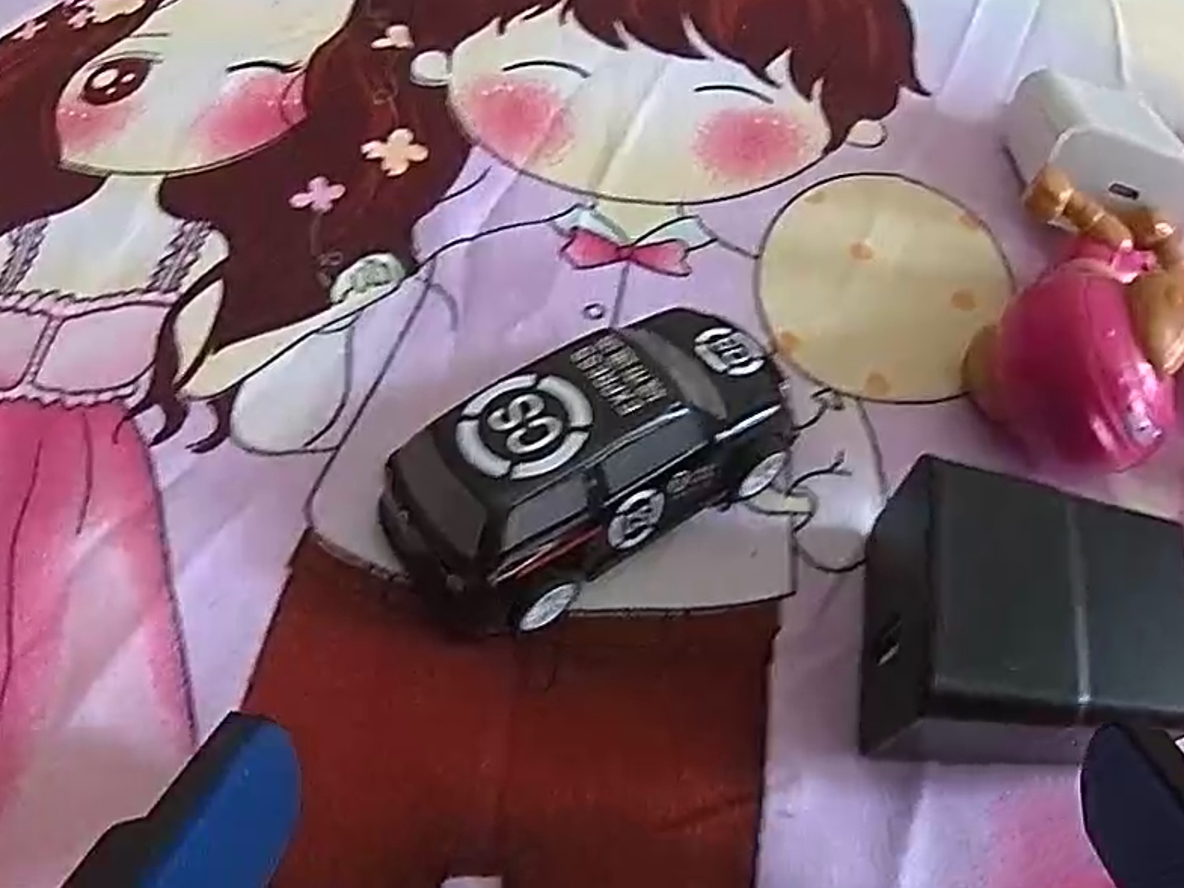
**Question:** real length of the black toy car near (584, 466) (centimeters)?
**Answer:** 7.2

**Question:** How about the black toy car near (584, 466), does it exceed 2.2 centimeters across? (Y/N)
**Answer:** Y

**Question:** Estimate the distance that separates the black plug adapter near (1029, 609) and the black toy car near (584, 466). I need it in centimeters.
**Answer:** 6.8

